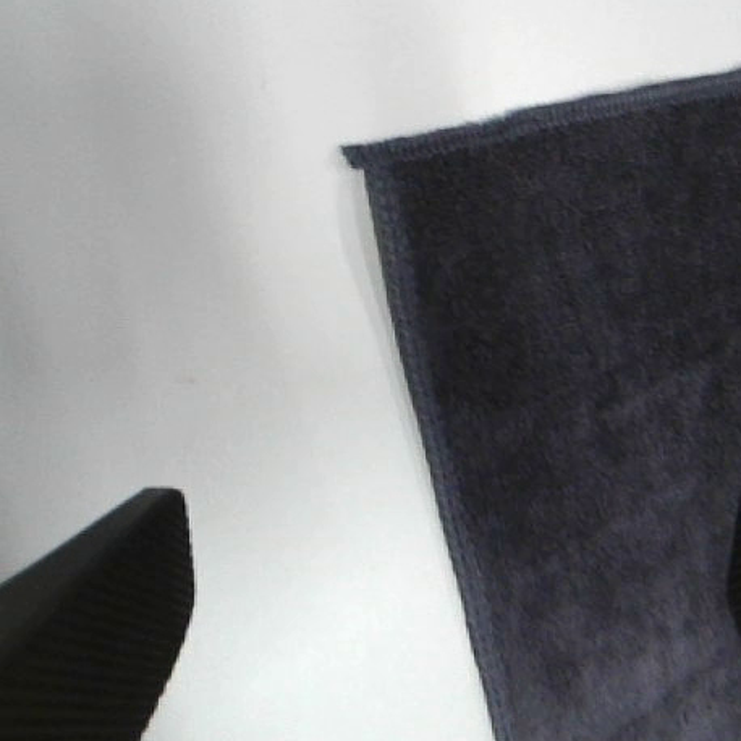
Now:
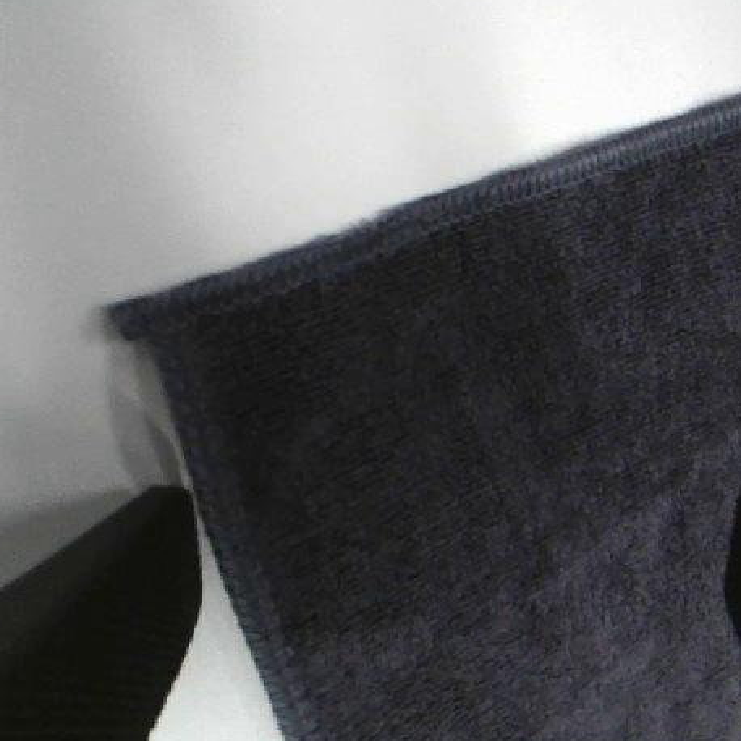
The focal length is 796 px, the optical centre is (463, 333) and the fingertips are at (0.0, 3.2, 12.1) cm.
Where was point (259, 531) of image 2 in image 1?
[425, 314]
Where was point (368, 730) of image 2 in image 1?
[487, 482]
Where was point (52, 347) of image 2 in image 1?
[308, 168]
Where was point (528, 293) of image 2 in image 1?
[606, 185]
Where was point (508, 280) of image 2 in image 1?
[593, 172]
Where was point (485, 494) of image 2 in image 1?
[572, 329]
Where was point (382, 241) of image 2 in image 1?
[508, 130]
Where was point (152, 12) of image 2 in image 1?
out of view
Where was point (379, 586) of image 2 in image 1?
[498, 377]
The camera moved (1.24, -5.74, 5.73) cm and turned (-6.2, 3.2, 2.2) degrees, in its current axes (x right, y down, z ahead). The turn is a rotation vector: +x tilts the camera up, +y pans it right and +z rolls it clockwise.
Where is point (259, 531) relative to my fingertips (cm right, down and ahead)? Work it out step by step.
Same point in image 1: (425, 314)
Lens distortion: small
With the camera's turn undone = (425, 314) rotated by (6.2, -3.2, -2.2) degrees = (377, 229)
Disparity in y = 229 - 531 = -302 px
Pixels from centre = 229 - 333 = -104 px
Depth = (focal length * move down - pixels from centre * move ahead) / disparity = (796 * (-5.74) - (-104) * 5.73) / (-302) = (-4569.04 - (-595.92)) / (-302) = -3973.12 / (-302) = 13.2 cm
Right of the camera = (x - centre x) * depth / focal length = (259 - 463) * 13.2 / 796 = -3.4 cm
Down from the camera = (y - centre y) * depth / focal length = (531 - 333) * 13.2 / 796 = 3.3 cm
Offset = (right, down, depth) - fingertips = (-3.4, 3.3, 13.2) - (0.0, 3.2, 12.1) = (-3.4, 0.1, 1.1) cm
Between the fingers? maybe
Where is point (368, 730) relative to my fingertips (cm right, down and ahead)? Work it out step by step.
Same point in image 1: (487, 482)
Lens distortion: small
With the camera's turn undone = (487, 482) rotated by (6.2, -3.2, -2.2) degrees = (446, 394)
Disparity in y = 394 - 730 = -336 px
Pixels from centre = 394 - 333 = 61 px
Depth = (focal length * move down - pixels from centre * move ahead) / disparity = (796 * (-5.74) - 61 * 5.73) / (-336) = (-4569.04 - 349.53) / (-336) = -4918.57 / (-336) = 14.6 cm
Right of the camera = (x - centre x) * depth / focal length = (368 - 463) * 14.6 / 796 = -1.7 cm
Down from the camera = (y - centre y) * depth / focal length = (730 - 333) * 14.6 / 796 = 7.3 cm
Offset = (right, down, depth) - fingertips = (-1.7, 7.3, 14.6) - (0.0, 3.2, 12.1) = (-1.7, 4.1, 2.5) cm
Between the fingers? no
